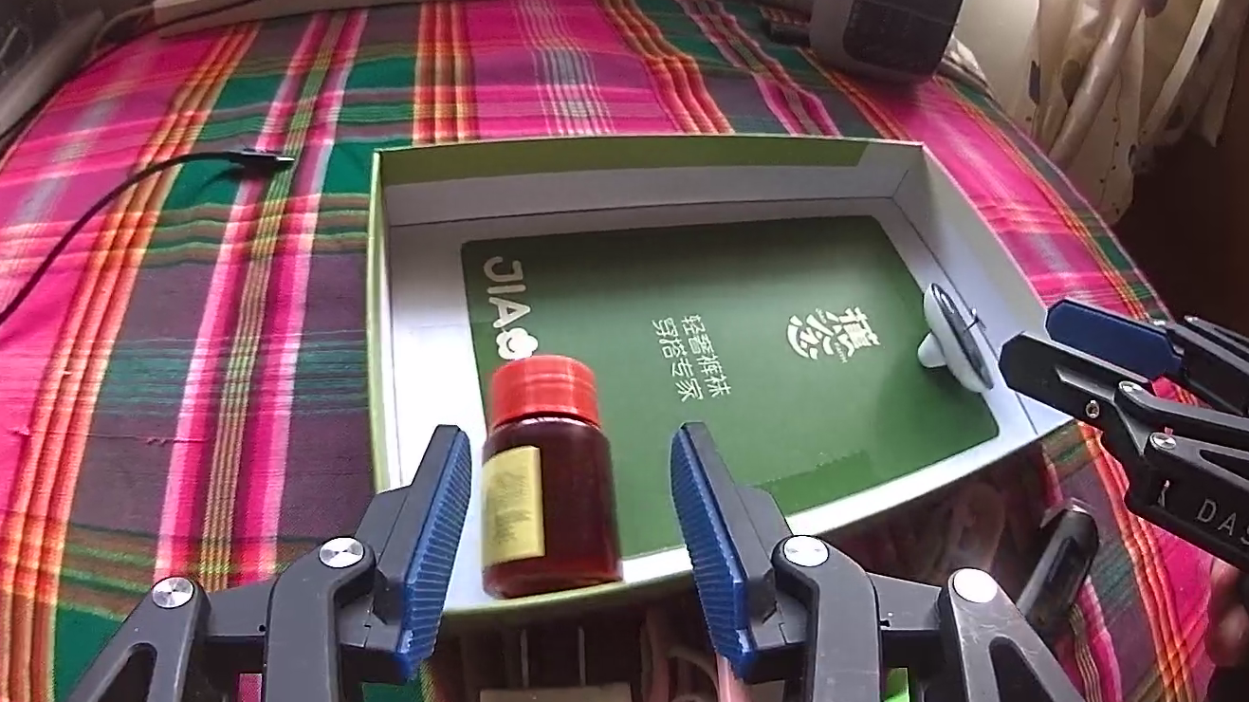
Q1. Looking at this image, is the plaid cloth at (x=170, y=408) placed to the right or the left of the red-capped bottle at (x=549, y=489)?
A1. left

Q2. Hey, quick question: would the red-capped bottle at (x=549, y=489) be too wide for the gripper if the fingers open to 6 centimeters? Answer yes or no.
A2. no

